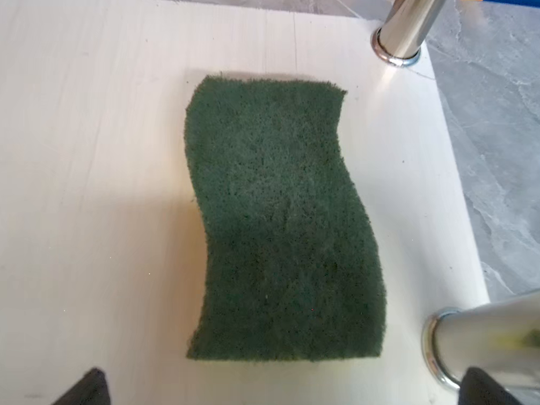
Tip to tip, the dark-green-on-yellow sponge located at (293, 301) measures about 11 cm.
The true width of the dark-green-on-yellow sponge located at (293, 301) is 6 cm.
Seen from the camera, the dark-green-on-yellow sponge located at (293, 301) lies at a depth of 13 cm.
